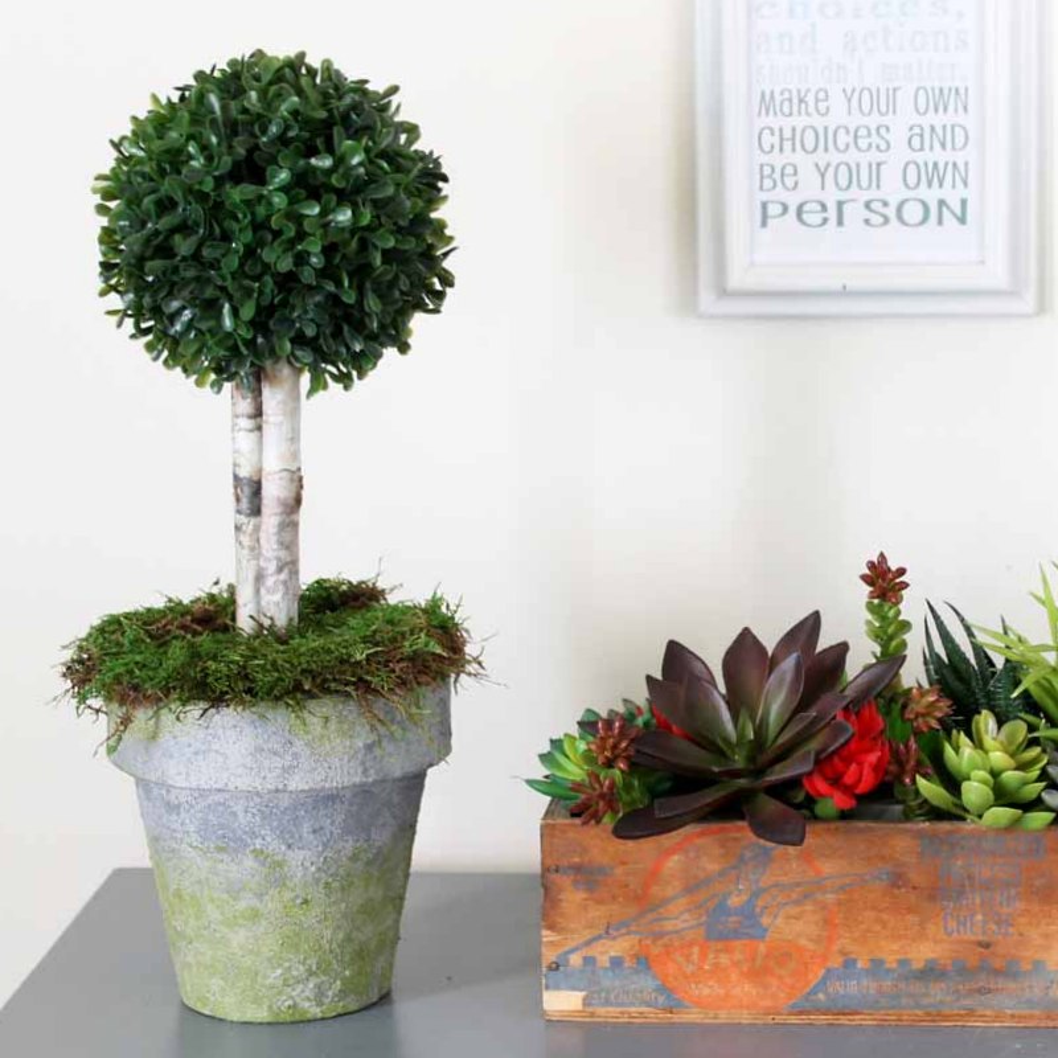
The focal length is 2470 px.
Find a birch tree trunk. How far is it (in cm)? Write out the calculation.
Position in the image: (279, 493)
Endpoints: (279, 628), (282, 361)
Span in the image = sqrt((282 - 279)**2 + (628 - 361)**2) = 267 px
Real span ~ 12.5 cm
Distance from the camera = focal length * real span / span in the image = 2470 * 12.5 / 267 = 115.6 cm
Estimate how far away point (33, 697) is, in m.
1.427
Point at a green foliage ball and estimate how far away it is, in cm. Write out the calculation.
Position in the image: (274, 224)
Endpoints: (105, 224), (443, 224)
Span in the image = 443 - 105 = 338 px
Real span ~ 15.2 cm
Distance from the camera = focal length * real span / span in the image = 2470 * 15.2 / 338 = 111.1 cm
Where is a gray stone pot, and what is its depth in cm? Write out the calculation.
Position in the image: (283, 847)
Endpoints: (246, 1018), (318, 701)
Span in the image = sqrt((318 - 246)**2 + (1018 - 701)**2) = 325 px
Real span ~ 14.9 cm
Distance from the camera = focal length * real span / span in the image = 2470 * 14.9 / 325 = 113.2 cm
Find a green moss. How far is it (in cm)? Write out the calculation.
Position in the image: (265, 659)
Endpoints: (62, 671), (467, 639)
Span in the image = sqrt((467 - 62)**2 + (671 - 639)**2) = 406 px
Real span ~ 18.5 cm
Distance from the camera = focal length * real span / span in the image = 2470 * 18.5 / 406 = 112.5 cm
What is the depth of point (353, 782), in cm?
111.8
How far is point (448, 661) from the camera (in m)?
1.152
